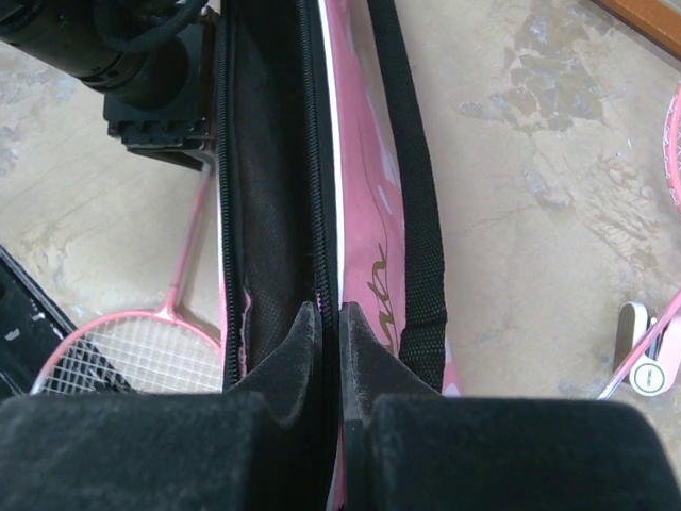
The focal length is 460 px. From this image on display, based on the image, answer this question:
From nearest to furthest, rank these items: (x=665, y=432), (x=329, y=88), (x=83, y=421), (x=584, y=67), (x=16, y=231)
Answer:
1. (x=83, y=421)
2. (x=329, y=88)
3. (x=665, y=432)
4. (x=584, y=67)
5. (x=16, y=231)

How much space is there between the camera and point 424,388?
0.253 feet

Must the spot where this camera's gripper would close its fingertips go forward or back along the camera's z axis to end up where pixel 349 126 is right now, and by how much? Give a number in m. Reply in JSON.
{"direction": "forward", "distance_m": 0.030}

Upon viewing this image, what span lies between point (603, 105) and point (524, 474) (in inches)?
16.77

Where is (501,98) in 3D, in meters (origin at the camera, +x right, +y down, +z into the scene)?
(0.135, -0.131, 0.388)

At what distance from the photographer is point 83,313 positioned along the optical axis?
1.330ft

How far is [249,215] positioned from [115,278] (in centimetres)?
27.2

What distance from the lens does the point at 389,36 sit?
392 millimetres

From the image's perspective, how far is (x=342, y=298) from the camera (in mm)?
139

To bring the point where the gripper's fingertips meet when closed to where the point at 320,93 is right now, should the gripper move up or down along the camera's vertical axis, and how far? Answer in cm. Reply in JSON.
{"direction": "up", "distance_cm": 7.8}

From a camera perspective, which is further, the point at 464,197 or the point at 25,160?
the point at 25,160

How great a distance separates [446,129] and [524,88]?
73 millimetres

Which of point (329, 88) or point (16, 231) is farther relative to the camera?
point (16, 231)

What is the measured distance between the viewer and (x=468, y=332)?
369mm

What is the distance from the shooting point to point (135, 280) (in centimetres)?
40.4

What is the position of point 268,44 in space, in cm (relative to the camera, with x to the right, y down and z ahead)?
(-3.4, -10.1, 22.1)

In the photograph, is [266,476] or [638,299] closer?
[266,476]

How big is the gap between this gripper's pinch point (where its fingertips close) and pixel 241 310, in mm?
43

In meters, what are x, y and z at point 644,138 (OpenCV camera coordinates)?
(0.245, -0.094, 0.372)

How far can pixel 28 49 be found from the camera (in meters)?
0.22

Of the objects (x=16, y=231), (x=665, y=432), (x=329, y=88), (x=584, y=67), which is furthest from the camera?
(x=16, y=231)

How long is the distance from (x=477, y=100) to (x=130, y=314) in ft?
1.14

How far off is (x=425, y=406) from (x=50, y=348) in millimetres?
457

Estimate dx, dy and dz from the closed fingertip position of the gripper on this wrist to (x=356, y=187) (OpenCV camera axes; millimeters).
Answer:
(9, -43, 23)

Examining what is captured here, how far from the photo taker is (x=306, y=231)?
197 millimetres

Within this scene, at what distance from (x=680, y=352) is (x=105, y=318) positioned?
45.6 centimetres

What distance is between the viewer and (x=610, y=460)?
0.03m
